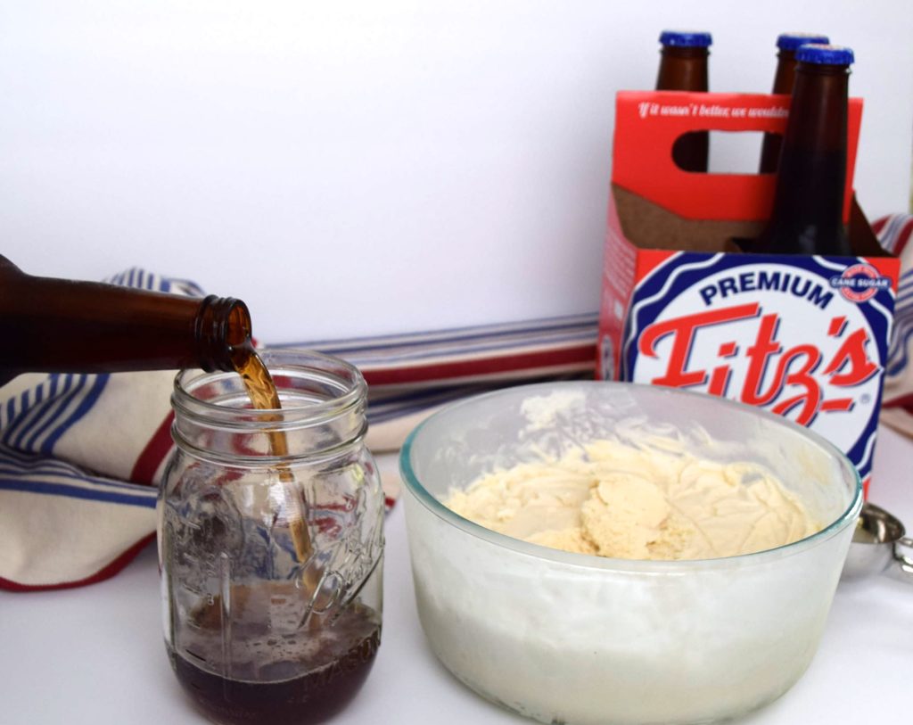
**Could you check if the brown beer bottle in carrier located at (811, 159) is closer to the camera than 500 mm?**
no

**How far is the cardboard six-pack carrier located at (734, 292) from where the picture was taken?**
746 mm

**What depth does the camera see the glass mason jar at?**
606 mm

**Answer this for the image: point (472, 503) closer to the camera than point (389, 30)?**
yes

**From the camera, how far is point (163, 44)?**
768 mm

